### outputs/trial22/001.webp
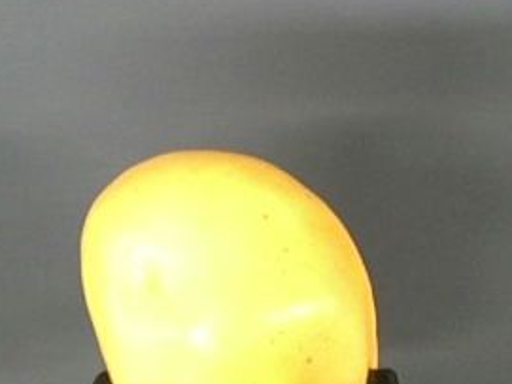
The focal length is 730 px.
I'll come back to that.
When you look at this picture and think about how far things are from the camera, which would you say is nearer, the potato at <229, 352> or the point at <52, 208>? the potato at <229, 352>
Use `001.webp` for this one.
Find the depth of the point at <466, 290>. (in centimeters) 27.3 cm
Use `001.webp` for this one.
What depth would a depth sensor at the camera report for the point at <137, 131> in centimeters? 24.9 cm
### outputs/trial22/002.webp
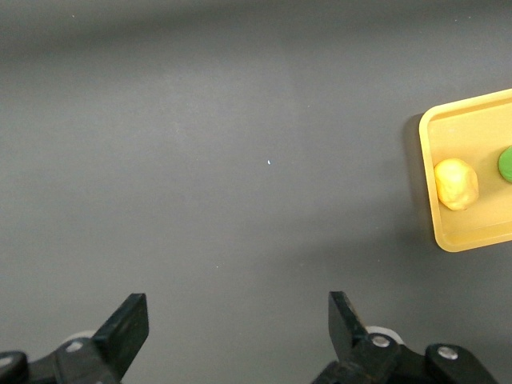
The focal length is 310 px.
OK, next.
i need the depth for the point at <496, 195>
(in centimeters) 55.5 cm
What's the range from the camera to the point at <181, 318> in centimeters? 58.3 cm
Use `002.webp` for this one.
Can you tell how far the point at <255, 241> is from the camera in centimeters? 56.8 cm
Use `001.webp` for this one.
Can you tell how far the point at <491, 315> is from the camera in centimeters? 27.7 cm
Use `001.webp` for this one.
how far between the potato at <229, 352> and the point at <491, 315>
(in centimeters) 17.9 cm
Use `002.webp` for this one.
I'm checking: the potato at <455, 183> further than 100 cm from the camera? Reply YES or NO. NO
